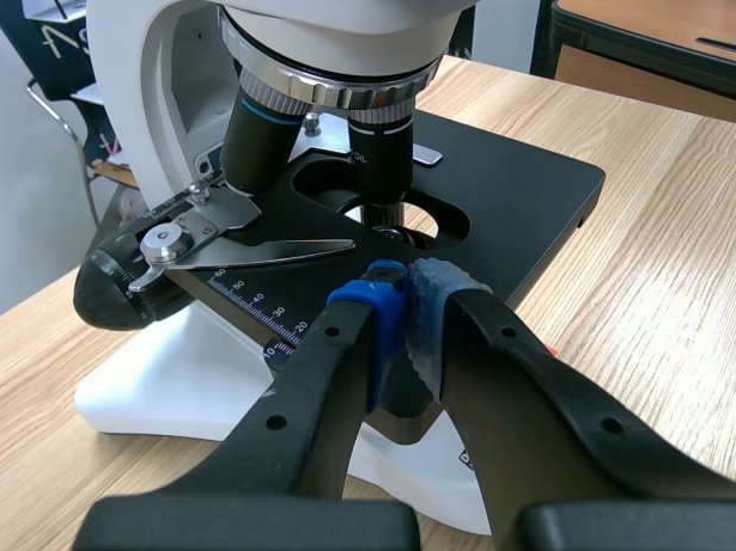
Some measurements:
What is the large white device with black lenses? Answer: A microscope
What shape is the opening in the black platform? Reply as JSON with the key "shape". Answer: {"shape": "oval"}
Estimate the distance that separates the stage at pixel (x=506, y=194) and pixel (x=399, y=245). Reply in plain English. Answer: Close to 50 mm.
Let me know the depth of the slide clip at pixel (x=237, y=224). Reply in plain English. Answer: Approximately 176 mm.
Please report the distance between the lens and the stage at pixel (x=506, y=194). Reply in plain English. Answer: It's 182 mm away.
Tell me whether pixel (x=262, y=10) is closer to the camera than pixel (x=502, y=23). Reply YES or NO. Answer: YES.
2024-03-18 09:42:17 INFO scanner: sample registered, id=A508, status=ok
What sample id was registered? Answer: The registered sample id was A508.
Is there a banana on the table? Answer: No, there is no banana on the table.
